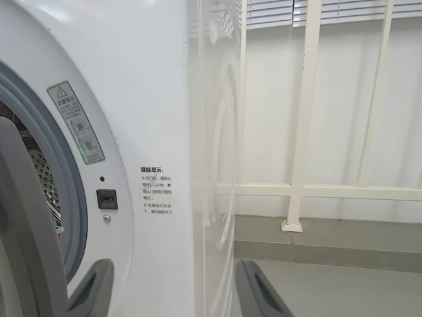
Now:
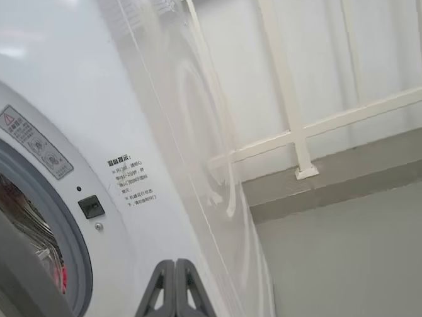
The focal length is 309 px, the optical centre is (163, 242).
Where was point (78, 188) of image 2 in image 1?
[101, 178]
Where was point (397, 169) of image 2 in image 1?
[370, 252]
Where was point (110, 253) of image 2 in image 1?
[107, 245]
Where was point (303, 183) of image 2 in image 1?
[285, 235]
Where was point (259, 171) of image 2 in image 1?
[251, 210]
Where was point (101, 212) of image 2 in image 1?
[113, 207]
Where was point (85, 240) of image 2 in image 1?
[88, 225]
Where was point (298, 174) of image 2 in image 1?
[284, 226]
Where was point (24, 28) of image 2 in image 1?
[113, 24]
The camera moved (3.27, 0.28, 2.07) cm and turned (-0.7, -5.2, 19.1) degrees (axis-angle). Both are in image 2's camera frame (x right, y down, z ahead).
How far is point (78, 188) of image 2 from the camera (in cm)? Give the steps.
Match in image 1: (101, 178)
Lens distortion: small
Without the rotation = (101, 178) rotated by (0.7, 5.2, -19.1) degrees = (111, 194)
Parallax in x = 111 - 78 = 33 px
Pixels from centre = 111 - 163 = -52 px
Depth = (focal length * move right - pixels from centre * move ahead) / parallax = (309 * 3.27 - (-52) * 2.07) / 33 = (1010.43 - (-107.64)) / 33 = 1118.07 / 33 = 33.9 cm
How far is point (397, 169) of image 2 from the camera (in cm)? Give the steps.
Match in image 1: (370, 252)
Lens distortion: too large to triangulate
Depth by eye: about 97.1 cm
